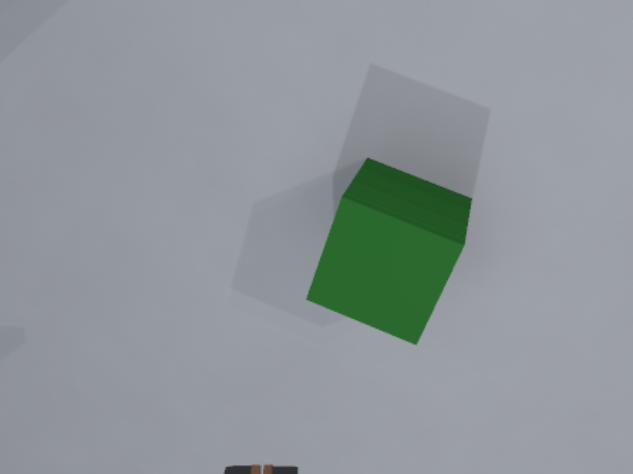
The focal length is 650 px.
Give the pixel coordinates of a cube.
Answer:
(390,249)

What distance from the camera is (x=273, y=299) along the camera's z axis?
34.1cm

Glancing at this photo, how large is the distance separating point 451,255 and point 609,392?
5.07 inches

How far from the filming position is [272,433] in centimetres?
38.1

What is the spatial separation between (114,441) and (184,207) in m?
0.185

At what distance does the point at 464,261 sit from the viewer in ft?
0.997

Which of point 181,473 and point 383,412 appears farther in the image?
point 181,473

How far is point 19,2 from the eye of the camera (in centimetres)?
31.1

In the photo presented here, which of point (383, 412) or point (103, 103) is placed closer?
point (103, 103)

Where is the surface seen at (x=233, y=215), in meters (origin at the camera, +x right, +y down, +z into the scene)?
(-0.041, -0.011, 0.327)

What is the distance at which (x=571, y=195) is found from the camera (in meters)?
0.279

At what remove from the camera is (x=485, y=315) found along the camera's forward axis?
31.2 centimetres

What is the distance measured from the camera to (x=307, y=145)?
0.989 ft

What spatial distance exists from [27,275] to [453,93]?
0.861 feet

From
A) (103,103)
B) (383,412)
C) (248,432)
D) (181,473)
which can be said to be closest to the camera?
(103,103)

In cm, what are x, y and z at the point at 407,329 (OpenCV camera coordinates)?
(3.8, 3.8, 26.8)

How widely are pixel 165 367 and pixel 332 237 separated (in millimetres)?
173

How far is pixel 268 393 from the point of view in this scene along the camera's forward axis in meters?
0.369
